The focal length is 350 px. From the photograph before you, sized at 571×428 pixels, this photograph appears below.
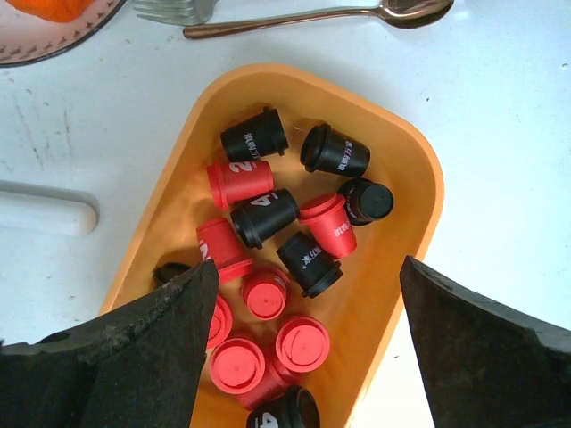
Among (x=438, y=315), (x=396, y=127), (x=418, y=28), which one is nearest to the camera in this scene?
(x=438, y=315)

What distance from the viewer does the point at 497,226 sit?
0.287 metres

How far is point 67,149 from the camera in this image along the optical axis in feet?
0.846

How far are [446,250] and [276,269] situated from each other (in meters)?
0.141

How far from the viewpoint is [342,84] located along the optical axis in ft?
0.906

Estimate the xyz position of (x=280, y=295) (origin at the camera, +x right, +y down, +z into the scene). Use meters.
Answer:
(-0.004, 0.052, 0.226)

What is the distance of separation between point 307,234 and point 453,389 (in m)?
0.176

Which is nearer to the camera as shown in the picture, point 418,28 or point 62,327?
point 62,327

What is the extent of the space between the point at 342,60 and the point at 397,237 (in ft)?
0.481

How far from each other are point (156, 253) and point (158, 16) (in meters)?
0.178

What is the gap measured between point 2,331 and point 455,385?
303 millimetres

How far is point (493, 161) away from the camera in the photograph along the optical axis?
0.287 meters

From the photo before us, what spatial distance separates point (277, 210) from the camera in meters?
0.240

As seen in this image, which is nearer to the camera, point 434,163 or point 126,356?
point 126,356

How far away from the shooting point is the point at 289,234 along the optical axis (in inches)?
10.54

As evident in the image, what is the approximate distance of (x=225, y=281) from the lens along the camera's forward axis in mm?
232

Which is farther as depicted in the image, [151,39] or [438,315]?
[151,39]

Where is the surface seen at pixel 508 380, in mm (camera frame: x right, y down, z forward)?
(48, 36, 75)

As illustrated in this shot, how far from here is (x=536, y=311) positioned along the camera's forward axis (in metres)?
0.290

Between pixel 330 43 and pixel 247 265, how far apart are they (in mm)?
185

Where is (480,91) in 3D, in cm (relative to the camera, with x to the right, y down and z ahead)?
(16.1, -10.3, 28.6)

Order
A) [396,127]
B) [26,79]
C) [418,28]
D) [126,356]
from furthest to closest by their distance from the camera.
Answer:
[418,28] → [26,79] → [396,127] → [126,356]

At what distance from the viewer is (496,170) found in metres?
0.287
